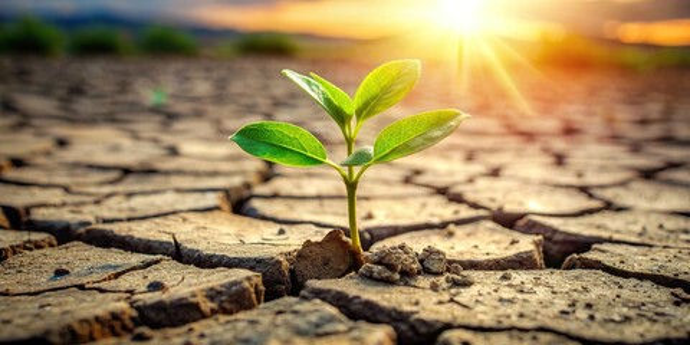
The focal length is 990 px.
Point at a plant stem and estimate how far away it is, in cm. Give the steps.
Location: (352, 199)
Edges: (348, 127), (358, 256)
Size in pixels = sqrt((358 - 348)^2 + (256 - 127)^2) = 129 px
Physical size ≈ 6.8 cm
Depth = focal length * physical size / size in pixels = 990 * 6.8 / 129 = 52.2 cm
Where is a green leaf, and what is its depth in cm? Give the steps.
Location: (281, 144)
Edges: (233, 134), (325, 154)
Size in pixels = sqrt((325 - 233)^2 + (154 - 134)^2) = 94 px
Physical size ≈ 4.7 cm
Depth = focal length * physical size / size in pixels = 990 * 4.7 / 94 = 49.5 cm
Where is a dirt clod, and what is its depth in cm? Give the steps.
Location: (397, 259)
Edges: (367, 255), (420, 265)
Size in pixels = sqrt((420 - 367)^2 + (265 - 255)^2) = 54 px
Physical size ≈ 2.8 cm
Depth = focal length * physical size / size in pixels = 990 * 2.8 / 54 = 51.3 cm
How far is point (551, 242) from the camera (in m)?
0.639
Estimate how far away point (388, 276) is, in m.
0.497
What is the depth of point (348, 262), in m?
0.529
